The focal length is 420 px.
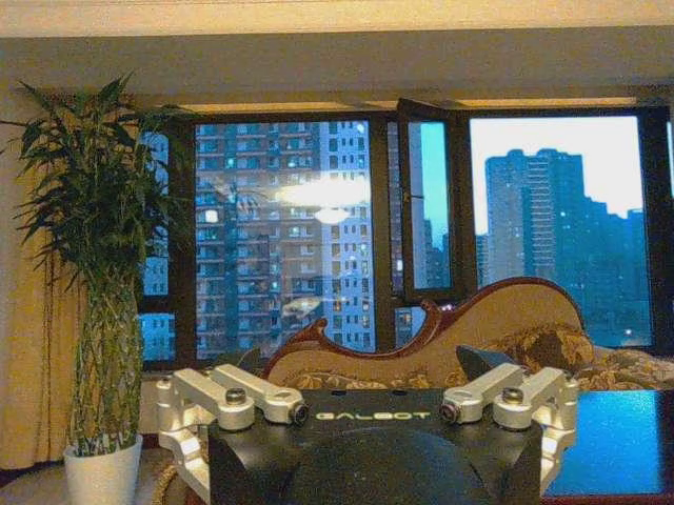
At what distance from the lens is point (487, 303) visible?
205.9 centimetres

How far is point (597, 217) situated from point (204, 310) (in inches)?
111.21

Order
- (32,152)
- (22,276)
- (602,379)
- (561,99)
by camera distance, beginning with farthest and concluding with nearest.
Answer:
1. (561,99)
2. (22,276)
3. (32,152)
4. (602,379)

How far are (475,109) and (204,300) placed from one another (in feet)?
7.500

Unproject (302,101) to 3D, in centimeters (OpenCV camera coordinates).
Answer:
(-22.5, -102.1, 271.7)

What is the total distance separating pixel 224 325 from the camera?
9.271ft

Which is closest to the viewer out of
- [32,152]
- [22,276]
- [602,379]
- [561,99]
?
[602,379]

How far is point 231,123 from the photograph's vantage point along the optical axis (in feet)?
9.375

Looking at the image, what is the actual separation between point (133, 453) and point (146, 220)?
1.059 metres

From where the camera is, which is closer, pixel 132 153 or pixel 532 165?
pixel 132 153

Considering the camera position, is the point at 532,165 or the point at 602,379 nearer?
the point at 602,379

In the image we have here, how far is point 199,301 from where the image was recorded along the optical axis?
9.255 ft

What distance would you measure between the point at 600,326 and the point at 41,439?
11.743 ft

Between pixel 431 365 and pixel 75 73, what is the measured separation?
7.715 ft

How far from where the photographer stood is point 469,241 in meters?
2.842

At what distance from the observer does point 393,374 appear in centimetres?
194.5

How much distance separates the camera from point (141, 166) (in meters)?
1.986

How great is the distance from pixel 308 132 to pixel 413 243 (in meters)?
1.063

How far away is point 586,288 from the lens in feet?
9.511

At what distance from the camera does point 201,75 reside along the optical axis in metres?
2.233

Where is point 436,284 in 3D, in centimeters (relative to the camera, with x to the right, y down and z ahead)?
(67.7, 18.7, 282.4)

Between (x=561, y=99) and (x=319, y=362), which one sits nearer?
(x=319, y=362)

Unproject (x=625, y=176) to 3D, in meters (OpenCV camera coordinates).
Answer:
(2.058, -0.578, 2.937)
